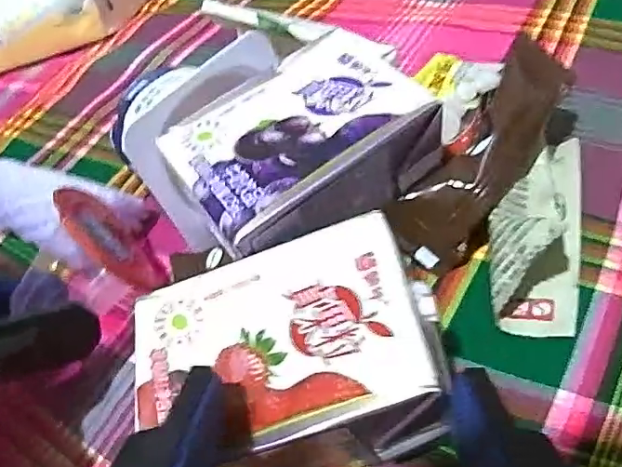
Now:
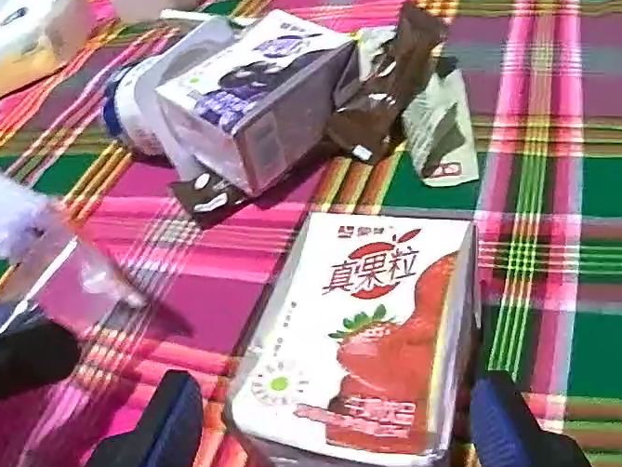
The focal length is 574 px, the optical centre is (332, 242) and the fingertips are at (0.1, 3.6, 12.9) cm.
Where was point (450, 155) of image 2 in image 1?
[542, 287]
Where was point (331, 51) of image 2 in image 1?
[398, 119]
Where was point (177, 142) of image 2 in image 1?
[186, 205]
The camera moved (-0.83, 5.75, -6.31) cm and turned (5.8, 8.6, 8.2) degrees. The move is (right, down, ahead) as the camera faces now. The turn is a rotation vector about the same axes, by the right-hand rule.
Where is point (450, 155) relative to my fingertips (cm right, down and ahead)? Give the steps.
Match in image 1: (542, 287)
Lens distortion: small
Without the rotation = (542, 287) rotated by (-5.8, -8.6, -8.2) degrees = (459, 319)
Disparity in y = 319 - 155 = 164 px
Pixels from centre = 319 - 242 = 77 px
Depth = (focal length * move down - pixels from centre * move ahead) / disparity = (574 * 5.75 - 77 * (-6.31)) / 164 = (3300.5 - (-485.87)) / 164 = 3786.37 / 164 = 23.1 cm
Right of the camera ~ 4.9 cm
Down from the camera ~ -3.6 cm
Offset = (right, down, depth) - fingertips = (4.9, -3.6, 23.1) - (0.1, 3.6, 12.9) = (4.8, -7.2, 10.2) cm
Between the fingers? no
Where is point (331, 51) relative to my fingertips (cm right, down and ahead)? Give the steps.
Match in image 1: (398, 119)
Lens distortion: small
Without the rotation = (398, 119) rotated by (-5.8, -8.6, -8.2) degrees = (298, 177)
Disparity in y = 177 - 51 = 126 px
Pixels from centre = 177 - 242 = -65 px
Depth = (focal length * move down - pixels from centre * move ahead) / disparity = (574 * 5.75 - (-65) * (-6.31)) / 126 = (3300.5 - 410.15) / 126 = 2890.35 / 126 = 22.9 cm
Right of the camera ~ 0.0 cm
Down from the camera ~ -7.9 cm
Offset = (right, down, depth) - fingertips = (0.0, -7.9, 22.9) - (0.1, 3.6, 12.9) = (-0.1, -11.5, 10.0) cm
Between the fingers? no
